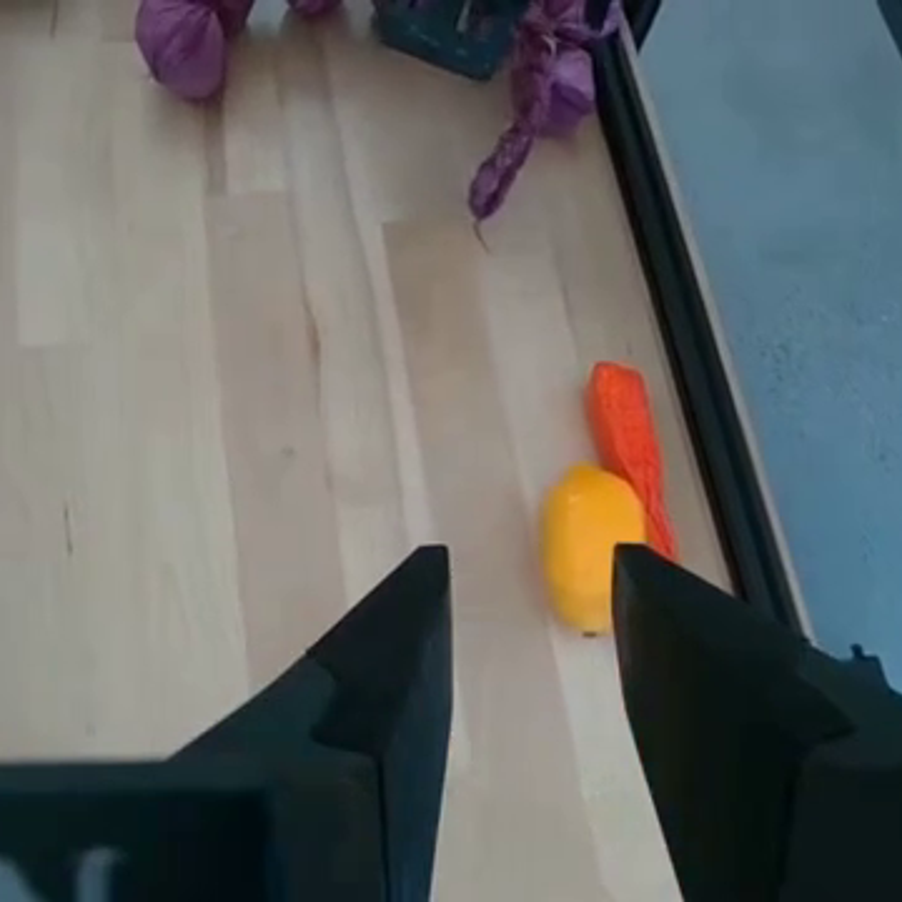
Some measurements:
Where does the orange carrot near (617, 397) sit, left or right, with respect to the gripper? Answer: right
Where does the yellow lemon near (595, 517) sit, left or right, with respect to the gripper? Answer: right
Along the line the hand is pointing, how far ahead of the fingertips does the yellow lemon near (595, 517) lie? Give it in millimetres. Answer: roughly 241 millimetres
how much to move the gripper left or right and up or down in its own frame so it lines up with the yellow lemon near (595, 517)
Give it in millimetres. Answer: right: 53 millimetres, down: 105 millimetres
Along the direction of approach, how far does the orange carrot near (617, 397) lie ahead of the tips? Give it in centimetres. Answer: roughly 29.3 centimetres
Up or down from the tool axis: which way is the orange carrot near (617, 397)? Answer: down
